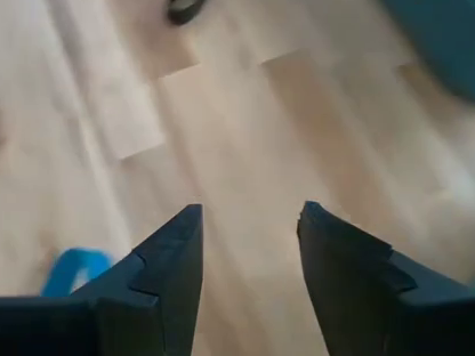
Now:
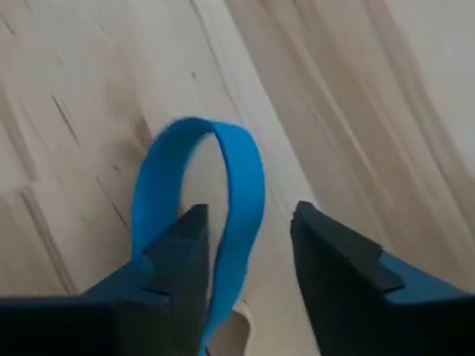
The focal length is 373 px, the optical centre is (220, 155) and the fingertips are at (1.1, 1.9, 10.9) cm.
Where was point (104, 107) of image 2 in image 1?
[33, 238]
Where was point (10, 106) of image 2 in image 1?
out of view
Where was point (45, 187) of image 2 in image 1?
out of view
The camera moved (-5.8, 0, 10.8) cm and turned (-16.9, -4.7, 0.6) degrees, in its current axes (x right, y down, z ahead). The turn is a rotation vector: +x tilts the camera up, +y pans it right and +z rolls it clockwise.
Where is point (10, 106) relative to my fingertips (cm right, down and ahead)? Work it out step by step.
In image 1: out of view, so can't triangulate
Estimated depth ≈ 13.7 cm
Right of the camera = (x − centre x) × depth / focal length = (10 − 220) × 13.7 / 373 = -7.7 cm
Down from the camera = (y − centre y) × depth / focal length = (106 − 155) × 13.7 / 373 = -1.8 cm
Offset = (right, down, depth) − fingertips = (-7.7, -1.8, 13.7) − (1.1, 1.9, 10.9) = (-8.8, -3.7, 2.8) cm
Between the fingers? no
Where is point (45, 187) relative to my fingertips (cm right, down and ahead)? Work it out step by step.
In image 1: out of view, so can't triangulate
Estimated depth ≈ 13.5 cm
Right of the camera = (x − centre x) × depth / focal length = (45 − 220) × 13.5 / 373 = -6.3 cm
Down from the camera = (y − centre y) × depth / focal length = (187 − 155) × 13.5 / 373 = 1.2 cm
Offset = (right, down, depth) − fingertips = (-6.3, 1.2, 13.5) − (1.1, 1.9, 10.9) = (-7.4, -0.7, 2.6) cm
Between the fingers? no
